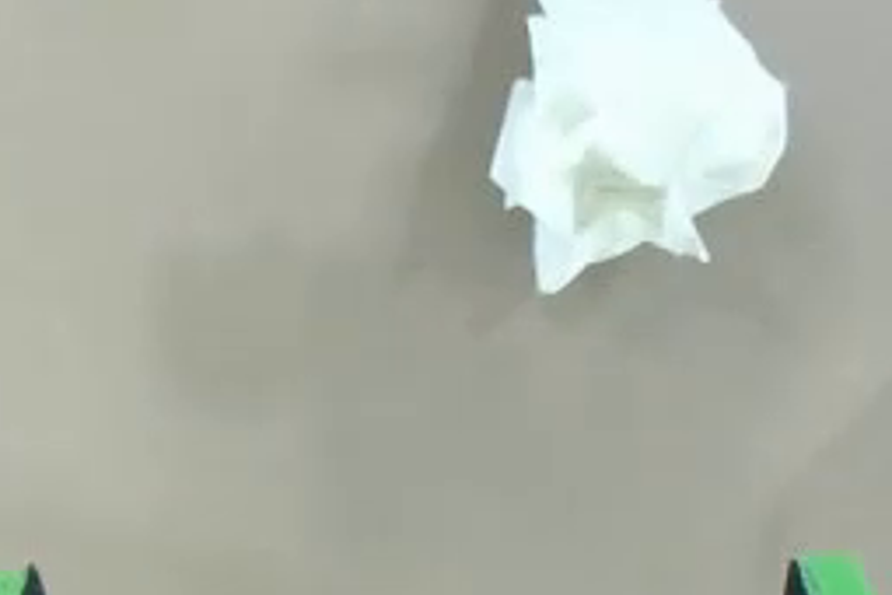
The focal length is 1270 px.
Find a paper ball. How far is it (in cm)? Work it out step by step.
Location: (638, 110)
Endpoints: (505, 112), (785, 150)
Apparent size = √((785 − 505)² + (150 − 112)²) = 283 px
Actual size ≈ 7.0 cm
Distance from the camera = focal length × actual size ÷ apparent size = 1270 × 7.0 ÷ 283 = 31.4 cm
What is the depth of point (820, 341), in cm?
33.5
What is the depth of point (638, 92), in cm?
30.3
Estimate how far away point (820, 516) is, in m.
0.344
